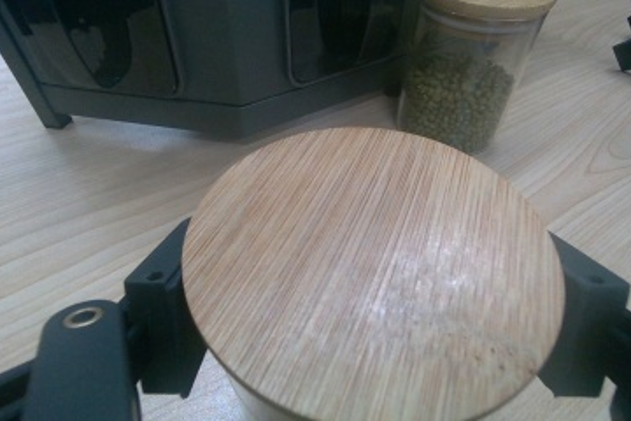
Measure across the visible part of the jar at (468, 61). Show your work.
True span ~ 5.2 cm
Opposite edges: (414, 43), (518, 79)
Span in the image = sqrt((518 - 414)**2 + (79 - 43)**2) = 110 px
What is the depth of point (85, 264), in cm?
15.5
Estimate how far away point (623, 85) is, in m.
0.266
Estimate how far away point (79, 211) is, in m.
0.177
